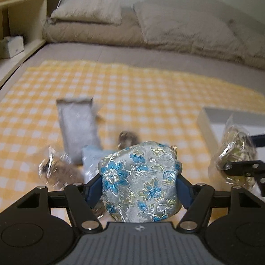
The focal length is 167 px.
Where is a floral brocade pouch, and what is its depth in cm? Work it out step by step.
Position in the image: (139, 180)
Endpoints: (102, 187), (176, 178)
Apparent size = √((176 - 102)² + (187 - 178)²) = 75 px
True size ≈ 6.1 cm
Distance = focal length × true size / apparent size = 167 × 6.1 / 75 = 13.6 cm
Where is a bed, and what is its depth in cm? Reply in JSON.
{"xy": [162, 57], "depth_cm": 71.1}
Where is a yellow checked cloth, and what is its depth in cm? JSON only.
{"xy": [162, 99], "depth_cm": 46.9}
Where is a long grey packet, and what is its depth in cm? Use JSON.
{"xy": [77, 127], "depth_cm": 29.3}
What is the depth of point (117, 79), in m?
0.51
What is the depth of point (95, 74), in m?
0.51
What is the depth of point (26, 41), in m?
0.63
